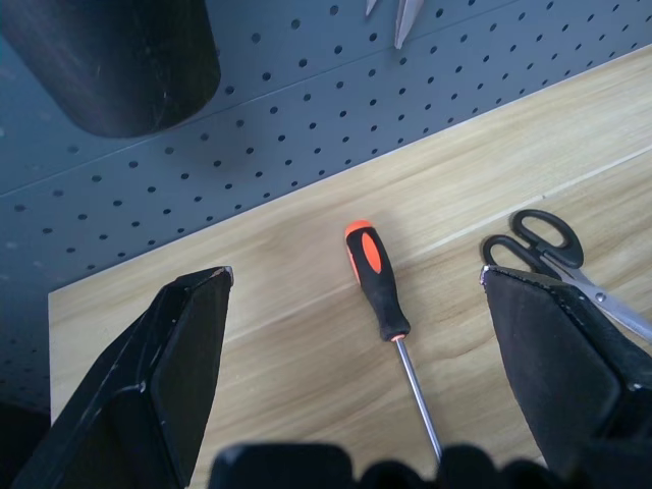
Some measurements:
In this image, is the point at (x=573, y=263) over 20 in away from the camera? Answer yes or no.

No.

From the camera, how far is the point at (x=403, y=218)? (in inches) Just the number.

11.9

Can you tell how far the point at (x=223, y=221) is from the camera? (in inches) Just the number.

12.9

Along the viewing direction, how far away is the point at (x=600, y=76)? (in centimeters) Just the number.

35.0

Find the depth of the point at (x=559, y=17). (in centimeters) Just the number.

30.0

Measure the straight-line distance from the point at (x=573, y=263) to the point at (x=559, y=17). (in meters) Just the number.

0.190

